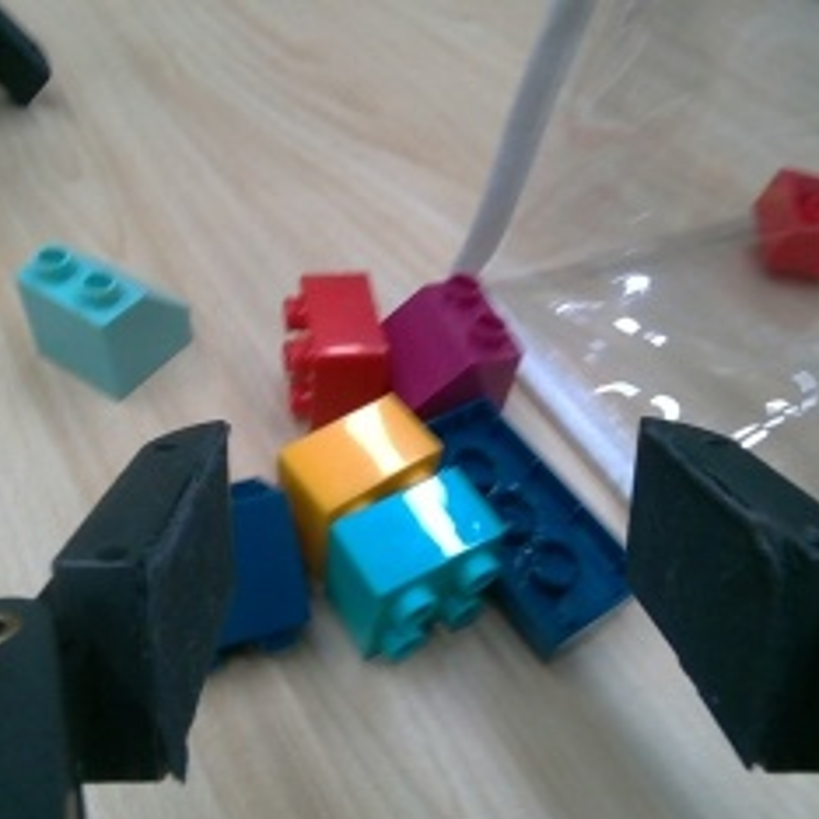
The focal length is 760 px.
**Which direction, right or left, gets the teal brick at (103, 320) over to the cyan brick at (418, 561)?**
right

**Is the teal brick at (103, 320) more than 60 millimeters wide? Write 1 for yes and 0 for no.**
0

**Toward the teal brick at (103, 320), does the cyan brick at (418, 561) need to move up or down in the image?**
up

